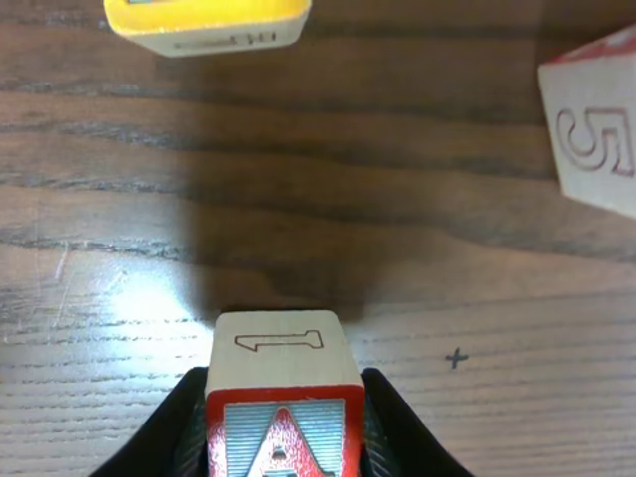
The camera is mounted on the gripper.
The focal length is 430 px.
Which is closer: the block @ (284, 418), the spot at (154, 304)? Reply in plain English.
Comparing how far the block @ (284, 418) and the spot at (154, 304) are from the camera, the nearer is the block @ (284, 418).

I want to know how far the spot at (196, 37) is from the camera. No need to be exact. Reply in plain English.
Seen from the camera, the spot at (196, 37) lies at a depth of 7 cm.

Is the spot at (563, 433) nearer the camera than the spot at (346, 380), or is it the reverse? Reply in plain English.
The nearer to the camera, of the spot at (563, 433) and the spot at (346, 380), is the spot at (346, 380).

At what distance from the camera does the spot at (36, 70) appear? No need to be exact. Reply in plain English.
The spot at (36, 70) has a depth from the camera of 9 cm.

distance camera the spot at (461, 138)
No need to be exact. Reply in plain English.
The distance between the lens and the spot at (461, 138) is 10 cm.

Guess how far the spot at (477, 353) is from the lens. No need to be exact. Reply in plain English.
The camera's distance to the spot at (477, 353) comes out to 12 cm.

